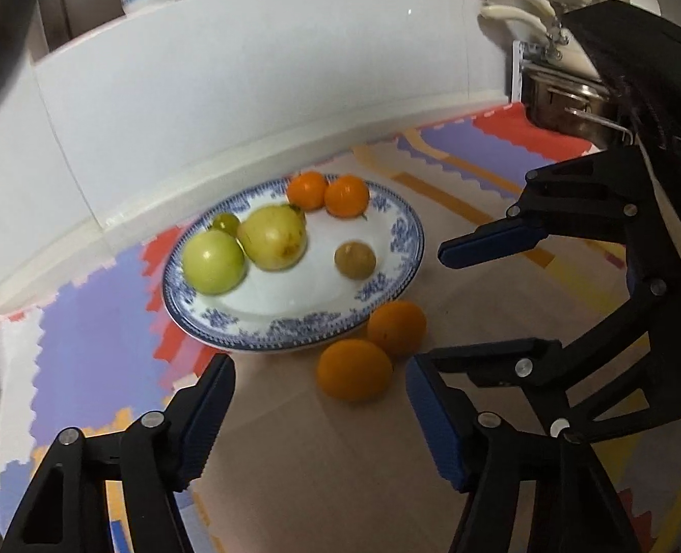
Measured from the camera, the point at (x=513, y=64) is 42.5 centimeters away.
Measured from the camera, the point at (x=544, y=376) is 8.6 centimeters away.
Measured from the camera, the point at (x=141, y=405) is 16.2 centimeters away.
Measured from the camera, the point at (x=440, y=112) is 42.2 centimeters away.
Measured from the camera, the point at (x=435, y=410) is 8.5 centimeters away.
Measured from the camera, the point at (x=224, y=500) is 12.0 centimeters away.
